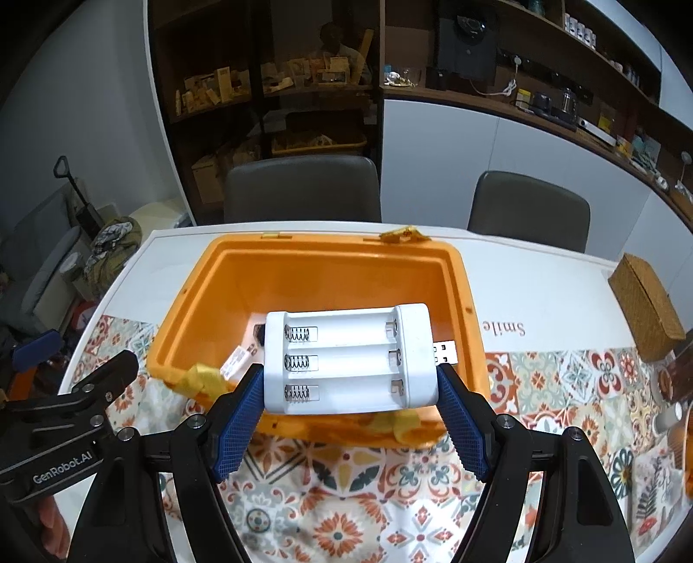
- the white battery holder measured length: 0.073 metres
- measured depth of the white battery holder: 0.116 metres
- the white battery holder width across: 0.047 metres
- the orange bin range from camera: 0.229 metres
